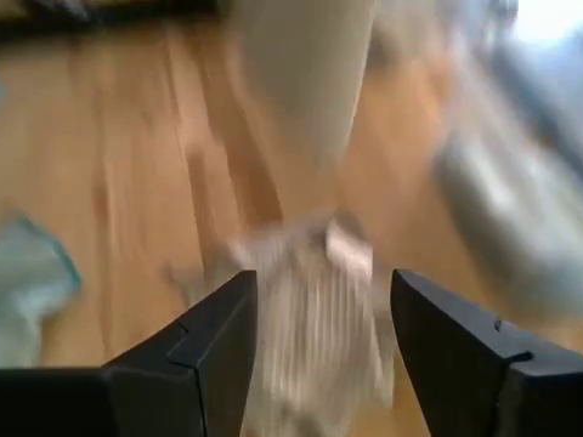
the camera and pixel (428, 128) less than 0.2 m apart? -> no
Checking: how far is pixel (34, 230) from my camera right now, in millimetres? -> 394 mm
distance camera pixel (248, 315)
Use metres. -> 0.09 m
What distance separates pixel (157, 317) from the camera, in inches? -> 14 in
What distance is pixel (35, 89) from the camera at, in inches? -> 19 in
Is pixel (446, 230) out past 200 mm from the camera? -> yes
